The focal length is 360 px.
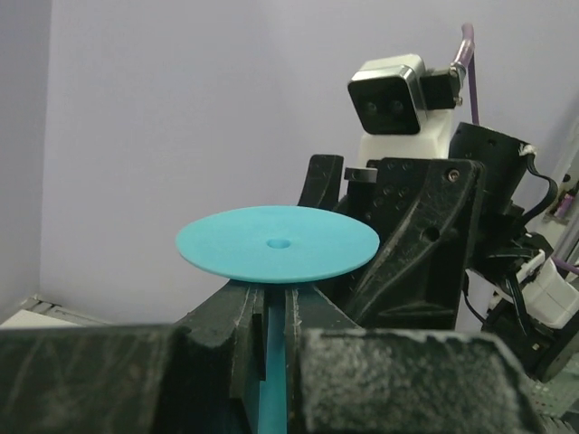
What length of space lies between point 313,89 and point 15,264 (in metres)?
0.70

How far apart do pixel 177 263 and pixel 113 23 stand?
1.561ft

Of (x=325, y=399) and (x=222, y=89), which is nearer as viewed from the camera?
(x=325, y=399)

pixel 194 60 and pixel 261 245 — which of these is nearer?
pixel 261 245

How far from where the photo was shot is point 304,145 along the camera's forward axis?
2.289 ft

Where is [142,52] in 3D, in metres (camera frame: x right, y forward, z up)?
(-0.277, 0.644, 0.308)

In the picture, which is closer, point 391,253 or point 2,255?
point 391,253

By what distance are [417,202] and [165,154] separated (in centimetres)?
62.3

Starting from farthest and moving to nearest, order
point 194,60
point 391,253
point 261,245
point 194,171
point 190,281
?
point 190,281 → point 194,171 → point 194,60 → point 391,253 → point 261,245

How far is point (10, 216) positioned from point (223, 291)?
0.77m

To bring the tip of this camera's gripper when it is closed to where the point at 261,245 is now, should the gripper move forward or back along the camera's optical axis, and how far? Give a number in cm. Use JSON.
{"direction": "back", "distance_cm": 3.0}

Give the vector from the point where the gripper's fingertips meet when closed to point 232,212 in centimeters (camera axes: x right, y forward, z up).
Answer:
(-2.1, 0.0, 1.9)

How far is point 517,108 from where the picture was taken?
690 millimetres

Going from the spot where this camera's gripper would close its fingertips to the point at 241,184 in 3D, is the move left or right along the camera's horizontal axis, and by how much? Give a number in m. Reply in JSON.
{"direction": "left", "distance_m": 0.101}

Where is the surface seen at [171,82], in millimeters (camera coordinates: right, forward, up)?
(-229, 660, 258)

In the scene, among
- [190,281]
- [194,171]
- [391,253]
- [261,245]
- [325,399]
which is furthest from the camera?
[190,281]

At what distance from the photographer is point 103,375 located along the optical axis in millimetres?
31

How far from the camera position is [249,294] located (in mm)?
96

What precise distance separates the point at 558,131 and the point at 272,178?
0.58 metres

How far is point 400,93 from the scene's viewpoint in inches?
7.86

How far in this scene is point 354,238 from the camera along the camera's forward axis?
0.417 ft

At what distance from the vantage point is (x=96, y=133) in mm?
690

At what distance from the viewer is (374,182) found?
221 millimetres

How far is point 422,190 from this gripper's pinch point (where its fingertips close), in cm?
8.2

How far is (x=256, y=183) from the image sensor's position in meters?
0.72

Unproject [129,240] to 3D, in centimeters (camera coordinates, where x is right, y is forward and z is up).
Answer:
(-35.3, 76.0, -4.4)

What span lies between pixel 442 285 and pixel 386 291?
41 millimetres
